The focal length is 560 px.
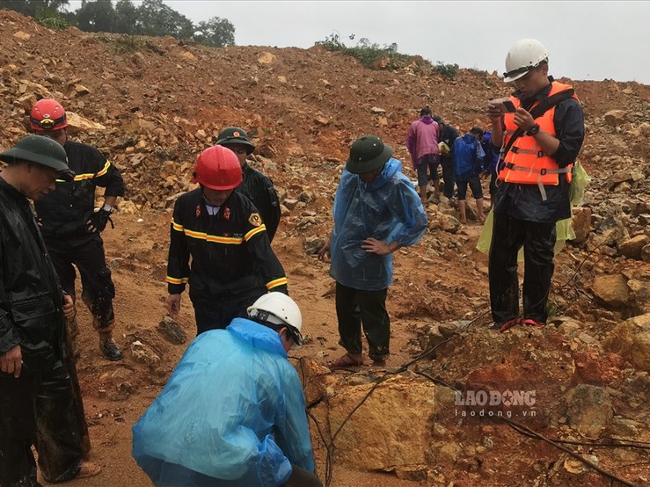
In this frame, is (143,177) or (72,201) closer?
(72,201)

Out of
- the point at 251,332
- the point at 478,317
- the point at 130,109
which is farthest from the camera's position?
the point at 130,109

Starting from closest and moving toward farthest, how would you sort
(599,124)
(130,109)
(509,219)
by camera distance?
(509,219) < (130,109) < (599,124)

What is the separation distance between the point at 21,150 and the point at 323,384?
2.21 m

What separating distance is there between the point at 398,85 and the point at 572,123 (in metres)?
17.9

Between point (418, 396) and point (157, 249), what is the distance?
18.2 ft

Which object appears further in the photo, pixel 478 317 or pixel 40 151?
pixel 478 317

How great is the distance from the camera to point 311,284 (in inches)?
283

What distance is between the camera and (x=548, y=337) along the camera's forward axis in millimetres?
3656

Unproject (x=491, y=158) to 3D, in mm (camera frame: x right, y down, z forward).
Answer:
(2705, -1383, 9117)

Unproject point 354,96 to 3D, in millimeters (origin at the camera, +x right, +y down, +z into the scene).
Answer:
(1009, -4986, 18840)

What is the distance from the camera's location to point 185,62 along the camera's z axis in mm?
17049

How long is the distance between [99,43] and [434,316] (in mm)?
14173

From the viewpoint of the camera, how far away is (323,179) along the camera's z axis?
11744 millimetres

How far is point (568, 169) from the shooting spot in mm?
3588

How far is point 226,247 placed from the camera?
3.27m

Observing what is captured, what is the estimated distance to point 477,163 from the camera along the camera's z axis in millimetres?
9207

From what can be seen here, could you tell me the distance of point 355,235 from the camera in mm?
3988

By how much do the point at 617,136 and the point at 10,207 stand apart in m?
19.0

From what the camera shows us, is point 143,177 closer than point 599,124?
Yes

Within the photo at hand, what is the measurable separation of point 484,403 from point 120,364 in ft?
9.07

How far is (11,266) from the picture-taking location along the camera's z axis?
2.53 m

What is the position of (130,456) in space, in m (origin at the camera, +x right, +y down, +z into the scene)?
(-1.15, 1.26, 3.26)
